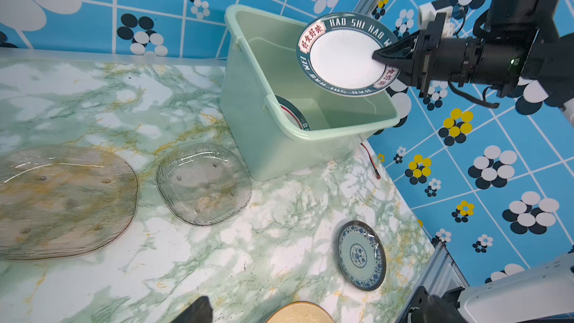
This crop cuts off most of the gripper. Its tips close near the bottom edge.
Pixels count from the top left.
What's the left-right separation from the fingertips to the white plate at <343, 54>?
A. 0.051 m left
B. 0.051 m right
B.
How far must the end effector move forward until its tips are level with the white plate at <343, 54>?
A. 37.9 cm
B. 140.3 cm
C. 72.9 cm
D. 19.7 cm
A.
